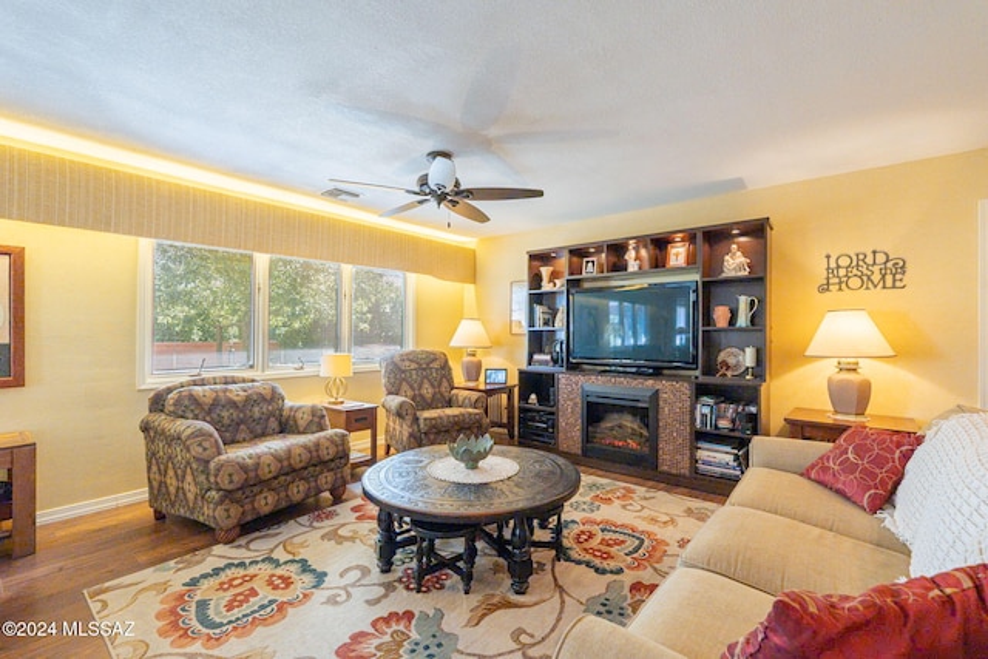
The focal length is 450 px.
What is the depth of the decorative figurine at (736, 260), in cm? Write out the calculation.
Edges: (735, 243), (735, 276)
Physical size ~ 27.0 cm
Size in pixels = 276 - 243 = 33 px
Distance from the camera = focal length * physical size / size in pixels = 450 * 27.0 / 33 = 368.2 cm
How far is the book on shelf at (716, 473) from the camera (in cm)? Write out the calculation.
Edges: (695, 469), (742, 475)
Physical size ~ 37.2 cm
Size in pixels = sqrt((742 - 695)**2 + (475 - 469)**2) = 47 px
Distance from the camera = focal length * physical size / size in pixels = 450 * 37.2 / 47 = 356.2 cm
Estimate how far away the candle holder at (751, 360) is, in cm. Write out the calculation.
Edges: (750, 345), (751, 379)
Physical size ~ 26.2 cm
Size in pixels = sqrt((751 - 750)**2 + (379 - 345)**2) = 34 px
Distance from the camera = focal length * physical size / size in pixels = 450 * 26.2 / 34 = 346.8 cm
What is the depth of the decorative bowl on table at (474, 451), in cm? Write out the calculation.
Edges: (448, 445), (494, 445)
Physical size ~ 25.2 cm
Size in pixels = 494 - 448 = 46 px
Distance from the camera = focal length * physical size / size in pixels = 450 * 25.2 / 46 = 246.5 cm
